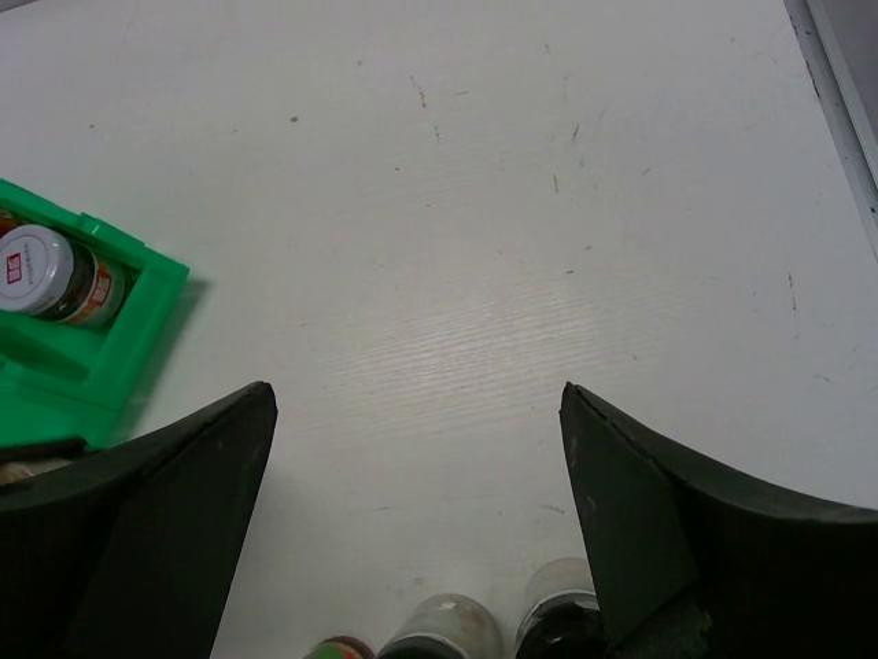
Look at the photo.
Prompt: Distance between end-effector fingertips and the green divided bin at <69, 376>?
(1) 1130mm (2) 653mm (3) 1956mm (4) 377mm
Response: 4

